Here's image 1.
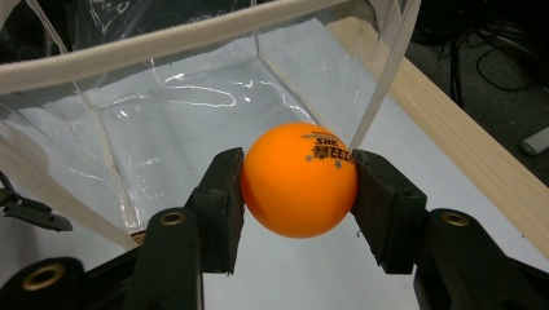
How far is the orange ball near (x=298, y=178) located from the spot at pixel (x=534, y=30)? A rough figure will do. Looks like 2003 mm.
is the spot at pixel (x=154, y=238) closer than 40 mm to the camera No.
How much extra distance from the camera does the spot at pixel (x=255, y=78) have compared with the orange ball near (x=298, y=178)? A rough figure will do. By about 309 mm.
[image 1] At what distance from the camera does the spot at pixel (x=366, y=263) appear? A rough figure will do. 273 mm from the camera.
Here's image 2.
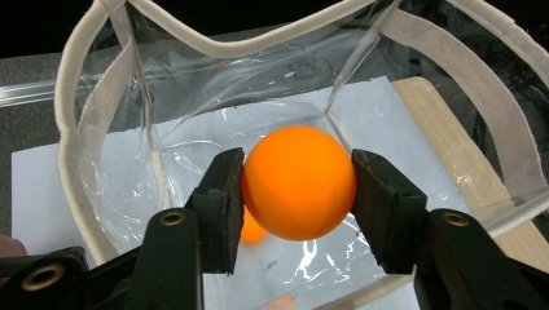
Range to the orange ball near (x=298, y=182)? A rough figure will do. Close to 80 mm.
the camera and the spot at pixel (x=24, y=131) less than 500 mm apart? No.
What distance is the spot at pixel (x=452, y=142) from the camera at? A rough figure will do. I'd estimate 417 mm.
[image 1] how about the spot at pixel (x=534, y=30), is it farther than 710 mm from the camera Yes.
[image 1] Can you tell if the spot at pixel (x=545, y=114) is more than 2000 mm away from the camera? No.
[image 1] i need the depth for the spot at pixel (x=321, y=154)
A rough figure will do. Maybe 81 mm.
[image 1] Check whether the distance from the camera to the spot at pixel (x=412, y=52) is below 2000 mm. Yes.
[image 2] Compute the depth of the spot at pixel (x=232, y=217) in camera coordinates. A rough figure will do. Roughly 78 mm from the viewpoint.
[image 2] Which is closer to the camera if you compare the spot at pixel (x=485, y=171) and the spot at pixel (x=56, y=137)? I'd say the spot at pixel (x=485, y=171).
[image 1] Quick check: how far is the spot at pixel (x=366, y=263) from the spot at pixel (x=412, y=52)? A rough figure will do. They're about 1439 mm apart.
